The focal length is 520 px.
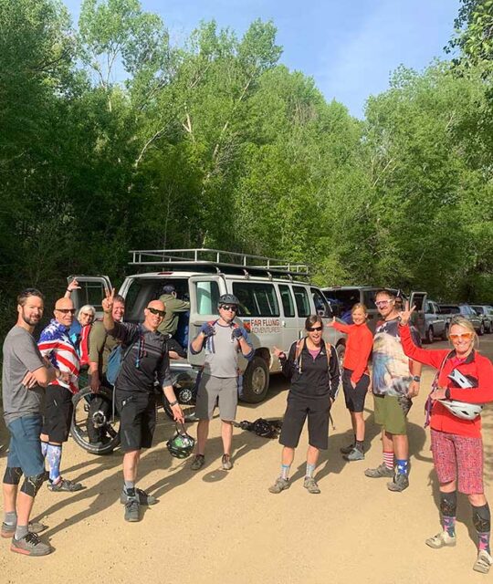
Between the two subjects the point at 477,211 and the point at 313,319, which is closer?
the point at 313,319

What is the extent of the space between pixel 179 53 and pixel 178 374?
28.6 metres

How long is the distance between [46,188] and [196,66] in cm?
1744

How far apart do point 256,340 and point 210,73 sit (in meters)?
26.8

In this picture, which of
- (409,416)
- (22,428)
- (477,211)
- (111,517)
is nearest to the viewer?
(22,428)

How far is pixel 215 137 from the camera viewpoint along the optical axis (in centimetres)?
2584

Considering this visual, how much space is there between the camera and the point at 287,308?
9906mm

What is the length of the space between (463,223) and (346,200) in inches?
305

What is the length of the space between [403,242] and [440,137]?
24.4ft

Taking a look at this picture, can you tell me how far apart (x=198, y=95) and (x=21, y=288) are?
1832 cm

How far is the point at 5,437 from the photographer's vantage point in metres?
6.62

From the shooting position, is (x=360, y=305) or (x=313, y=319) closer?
(x=313, y=319)

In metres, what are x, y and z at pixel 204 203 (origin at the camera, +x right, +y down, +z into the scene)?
(-1.67, -3.55, 20.98)

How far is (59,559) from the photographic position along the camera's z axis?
369 centimetres

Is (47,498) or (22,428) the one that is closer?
(22,428)

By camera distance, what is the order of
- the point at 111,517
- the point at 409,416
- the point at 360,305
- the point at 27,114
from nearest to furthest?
the point at 111,517, the point at 360,305, the point at 409,416, the point at 27,114

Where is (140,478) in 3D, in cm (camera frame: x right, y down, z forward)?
(-110, 193, 538)

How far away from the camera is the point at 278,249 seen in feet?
69.7

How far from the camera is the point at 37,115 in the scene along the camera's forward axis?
15141 millimetres

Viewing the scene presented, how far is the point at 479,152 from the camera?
22312 mm

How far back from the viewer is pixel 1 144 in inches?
538

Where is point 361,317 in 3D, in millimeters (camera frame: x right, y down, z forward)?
(1402, 305, 6328)

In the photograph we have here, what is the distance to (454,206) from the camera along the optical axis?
31281mm
